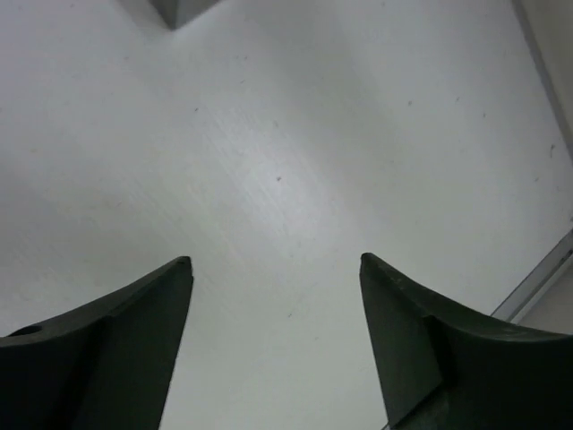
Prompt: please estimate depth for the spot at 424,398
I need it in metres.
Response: 0.08 m.

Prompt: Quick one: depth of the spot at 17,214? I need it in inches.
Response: 10 in.

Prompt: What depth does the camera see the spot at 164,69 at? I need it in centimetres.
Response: 27 cm.

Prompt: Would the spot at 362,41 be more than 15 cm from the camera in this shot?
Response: Yes.

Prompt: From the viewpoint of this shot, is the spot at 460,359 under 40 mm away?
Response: No.

